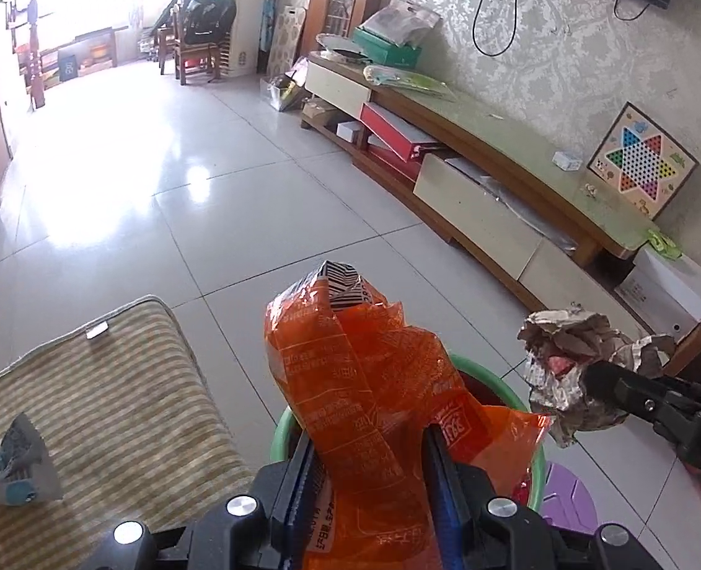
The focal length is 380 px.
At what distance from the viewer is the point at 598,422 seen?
158 mm

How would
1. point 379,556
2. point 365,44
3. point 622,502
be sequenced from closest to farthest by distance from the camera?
point 379,556 < point 622,502 < point 365,44

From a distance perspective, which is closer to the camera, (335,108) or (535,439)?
(535,439)

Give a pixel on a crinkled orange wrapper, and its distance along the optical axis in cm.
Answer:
(367, 396), 9.9 cm

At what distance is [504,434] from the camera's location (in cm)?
12.6

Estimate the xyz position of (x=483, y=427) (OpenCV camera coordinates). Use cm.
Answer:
(4.8, 5.1, 12.5)

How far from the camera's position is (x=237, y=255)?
1075mm

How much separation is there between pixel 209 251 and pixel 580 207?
101.9cm

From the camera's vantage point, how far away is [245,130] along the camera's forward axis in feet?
5.711

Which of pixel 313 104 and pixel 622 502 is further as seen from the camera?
pixel 313 104

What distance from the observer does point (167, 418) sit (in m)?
0.262

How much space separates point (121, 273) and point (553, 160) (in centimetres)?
130.7

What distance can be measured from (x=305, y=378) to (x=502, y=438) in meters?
0.080

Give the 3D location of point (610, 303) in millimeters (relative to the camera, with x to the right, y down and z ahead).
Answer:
(664, 25, 817)

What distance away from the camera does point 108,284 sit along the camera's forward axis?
0.931 m

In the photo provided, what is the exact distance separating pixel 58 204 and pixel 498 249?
163.9 centimetres

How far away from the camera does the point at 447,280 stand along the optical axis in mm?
1137

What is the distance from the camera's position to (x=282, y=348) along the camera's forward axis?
4.06 inches
